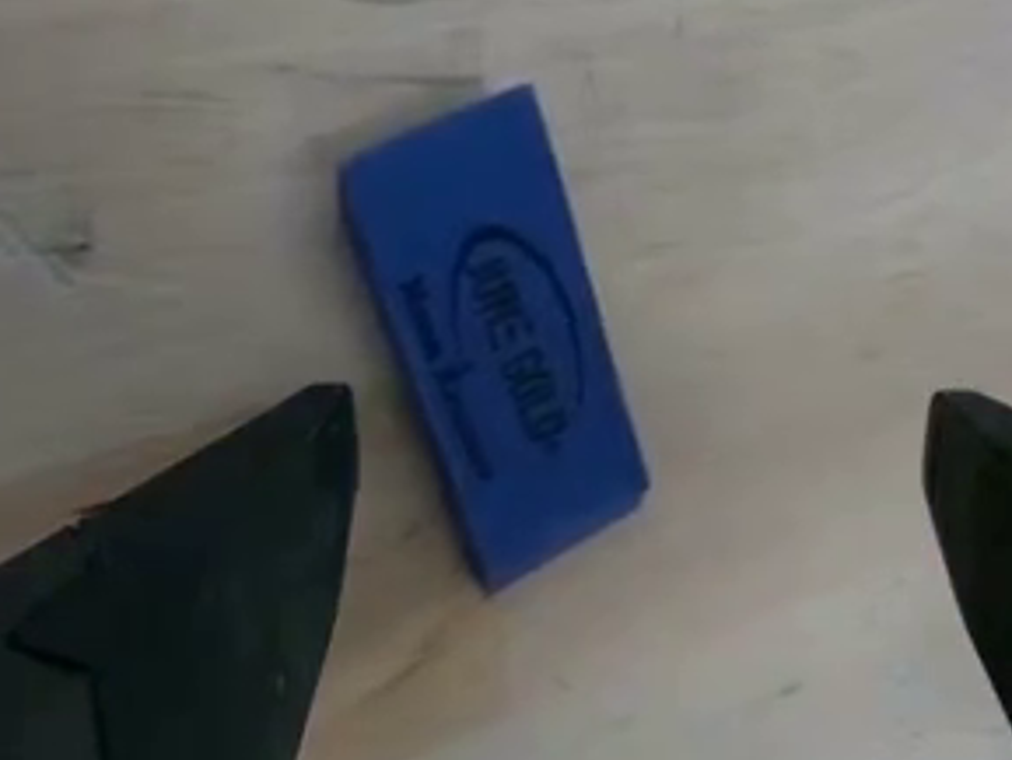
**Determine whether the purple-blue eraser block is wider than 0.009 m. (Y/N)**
Y

